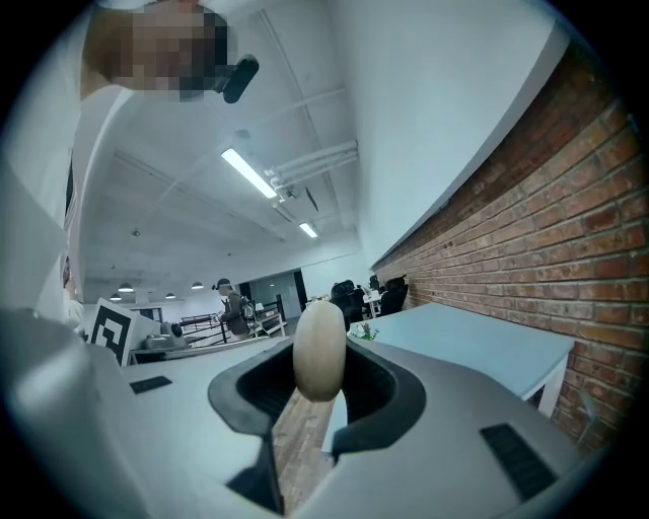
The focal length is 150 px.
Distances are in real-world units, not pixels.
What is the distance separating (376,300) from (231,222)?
3995mm

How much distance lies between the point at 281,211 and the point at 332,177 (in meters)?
1.193

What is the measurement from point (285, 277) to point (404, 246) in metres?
4.476

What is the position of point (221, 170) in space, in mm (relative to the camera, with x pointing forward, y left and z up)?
(2023, 1662, 1488)

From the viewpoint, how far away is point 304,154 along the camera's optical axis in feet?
7.117

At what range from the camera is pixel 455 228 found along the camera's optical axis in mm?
726

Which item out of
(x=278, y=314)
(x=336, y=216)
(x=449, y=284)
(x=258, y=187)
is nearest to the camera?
(x=449, y=284)

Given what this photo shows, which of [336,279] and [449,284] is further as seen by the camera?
[336,279]

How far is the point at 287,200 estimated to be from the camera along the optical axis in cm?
265.3

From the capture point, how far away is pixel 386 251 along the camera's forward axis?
2.093m

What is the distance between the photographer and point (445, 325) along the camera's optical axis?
691 mm

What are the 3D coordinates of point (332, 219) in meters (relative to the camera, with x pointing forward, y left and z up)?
(4.655, -0.285, 1.306)

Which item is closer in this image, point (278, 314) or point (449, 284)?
point (449, 284)

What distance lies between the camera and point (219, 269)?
5355mm

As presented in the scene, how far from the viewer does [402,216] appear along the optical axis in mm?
1172

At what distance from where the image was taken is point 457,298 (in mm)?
832

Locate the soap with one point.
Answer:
(318, 351)

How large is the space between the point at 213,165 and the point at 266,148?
895mm
